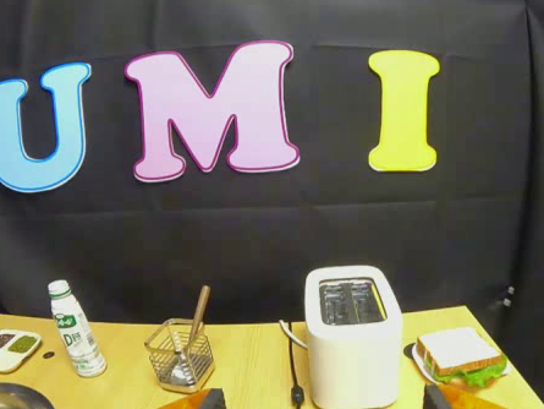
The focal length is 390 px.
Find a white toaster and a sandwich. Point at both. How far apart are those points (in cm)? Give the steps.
White toaster: at (349, 298), depth ≈ 56.4 cm
Sandwich: at (462, 359), depth ≈ 52.3 cm
Gap across the image ≈ 19.8 cm
Depth gap = 56.4 - 52.3 = 4.1 cm
Total distance = √(gap across the image² + depth gap²) = √(19.8² + 4.1²) = 20.2 cm
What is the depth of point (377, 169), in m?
0.863
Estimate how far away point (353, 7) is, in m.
0.767
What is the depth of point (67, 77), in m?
0.692
